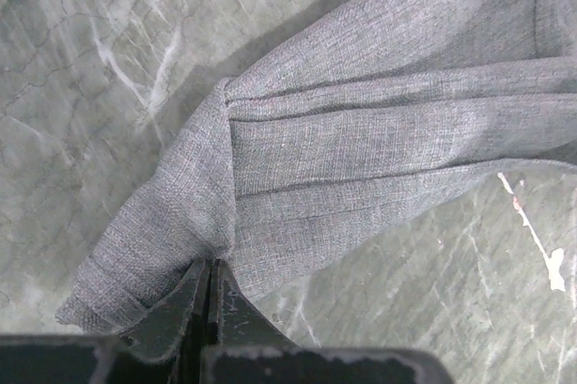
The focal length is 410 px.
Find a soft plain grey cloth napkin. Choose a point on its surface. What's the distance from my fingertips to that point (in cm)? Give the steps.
Where the fingertips would meet: at (213, 267), depth ≈ 14.9 cm
Soft plain grey cloth napkin: at (426, 94), depth ≈ 16.7 cm
Forward = object depth - fingertip depth = 16.7 - 14.9 = 1.8 cm
Right of the fingertips ≈ 8.8 cm
Down from the fingertips ≈ -6.9 cm
Straight-line distance = √(forward² + right² + down²) = √(1.8² + 8.8² + (-6.9)²) = 11.3 cm
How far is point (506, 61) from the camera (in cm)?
17.8
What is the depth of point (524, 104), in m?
0.172
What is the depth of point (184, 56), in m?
0.148
